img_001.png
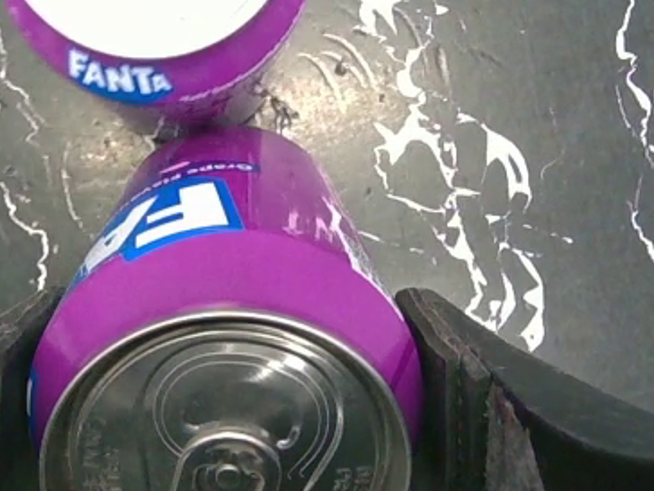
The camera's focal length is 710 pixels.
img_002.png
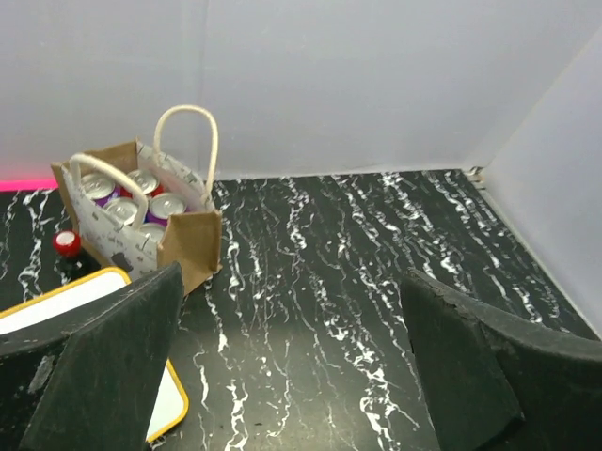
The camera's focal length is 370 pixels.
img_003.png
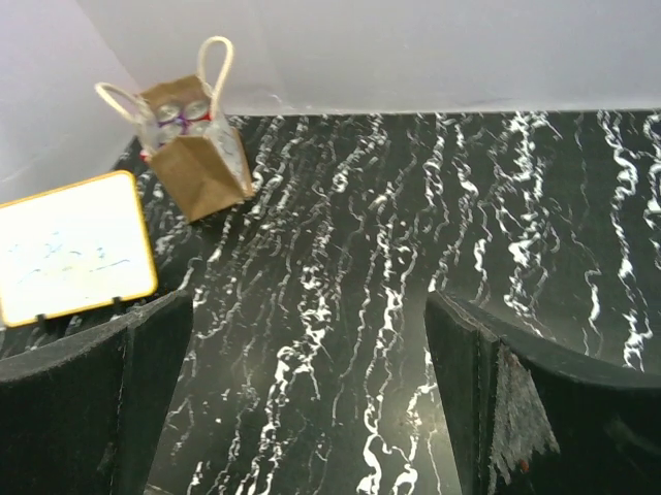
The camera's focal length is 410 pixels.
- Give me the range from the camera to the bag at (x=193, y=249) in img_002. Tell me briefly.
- Around 56.5 centimetres.
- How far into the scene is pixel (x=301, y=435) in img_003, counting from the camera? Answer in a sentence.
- Pixel (x=301, y=435) in img_003 sits about 50.5 centimetres away.
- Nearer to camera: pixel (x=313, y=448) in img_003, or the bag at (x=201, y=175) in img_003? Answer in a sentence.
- That's pixel (x=313, y=448) in img_003.
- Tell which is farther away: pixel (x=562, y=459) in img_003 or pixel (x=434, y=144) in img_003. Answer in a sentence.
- Pixel (x=434, y=144) in img_003 is further.
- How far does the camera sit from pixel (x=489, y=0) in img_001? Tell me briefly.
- 24.9 centimetres or so.
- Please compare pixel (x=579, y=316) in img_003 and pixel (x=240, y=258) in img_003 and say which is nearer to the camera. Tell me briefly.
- Looks like pixel (x=579, y=316) in img_003.
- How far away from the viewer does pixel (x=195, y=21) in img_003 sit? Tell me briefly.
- About 77.1 centimetres.
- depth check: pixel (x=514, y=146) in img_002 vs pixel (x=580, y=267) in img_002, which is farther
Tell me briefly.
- pixel (x=514, y=146) in img_002
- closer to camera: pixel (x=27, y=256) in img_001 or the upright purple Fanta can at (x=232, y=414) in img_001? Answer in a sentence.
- The closer one is the upright purple Fanta can at (x=232, y=414) in img_001.
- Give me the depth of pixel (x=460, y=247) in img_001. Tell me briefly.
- About 25.2 centimetres from the camera.
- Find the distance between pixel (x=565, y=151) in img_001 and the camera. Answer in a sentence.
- It's 25.6 centimetres away.
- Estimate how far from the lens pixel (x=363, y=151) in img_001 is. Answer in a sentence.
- The depth is 24.6 centimetres.
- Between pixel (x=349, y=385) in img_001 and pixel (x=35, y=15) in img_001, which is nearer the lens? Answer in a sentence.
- Pixel (x=349, y=385) in img_001 is closer to the camera.
